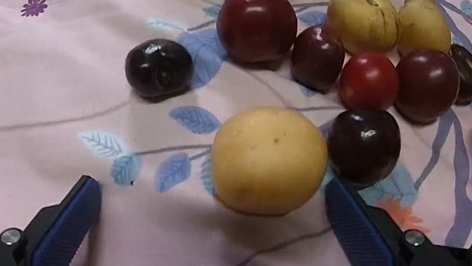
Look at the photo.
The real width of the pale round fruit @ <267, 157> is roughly 4.3 centimeters.
